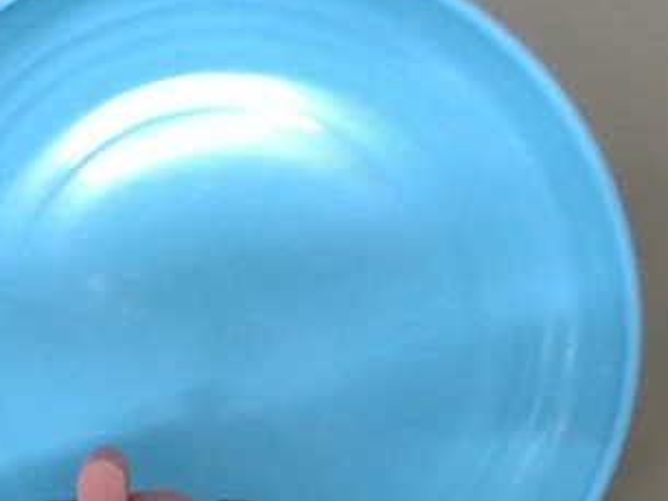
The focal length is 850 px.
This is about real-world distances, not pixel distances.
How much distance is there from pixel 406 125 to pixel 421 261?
0.035m

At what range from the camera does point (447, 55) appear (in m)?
0.210

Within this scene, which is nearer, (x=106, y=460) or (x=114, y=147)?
(x=106, y=460)

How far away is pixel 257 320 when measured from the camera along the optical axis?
0.223 metres

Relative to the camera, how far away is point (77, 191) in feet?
0.691

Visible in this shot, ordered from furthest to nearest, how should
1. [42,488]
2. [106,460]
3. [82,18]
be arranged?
1. [42,488]
2. [82,18]
3. [106,460]

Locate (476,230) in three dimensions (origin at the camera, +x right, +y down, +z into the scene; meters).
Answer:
(0.035, -0.005, 0.226)

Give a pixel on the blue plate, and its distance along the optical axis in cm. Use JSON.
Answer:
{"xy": [371, 134], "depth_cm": 22.0}

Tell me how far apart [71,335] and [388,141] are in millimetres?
96

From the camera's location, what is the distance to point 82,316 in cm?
21.5

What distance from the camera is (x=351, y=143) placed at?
8.66 inches

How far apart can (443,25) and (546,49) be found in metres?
0.039

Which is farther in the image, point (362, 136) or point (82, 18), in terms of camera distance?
point (362, 136)

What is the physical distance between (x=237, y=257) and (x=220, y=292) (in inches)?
0.40

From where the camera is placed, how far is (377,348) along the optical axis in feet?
0.749

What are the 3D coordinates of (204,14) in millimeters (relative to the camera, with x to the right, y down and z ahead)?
(-32, -58, 205)

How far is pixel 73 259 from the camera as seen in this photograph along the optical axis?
21.2cm

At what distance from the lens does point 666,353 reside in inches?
9.72
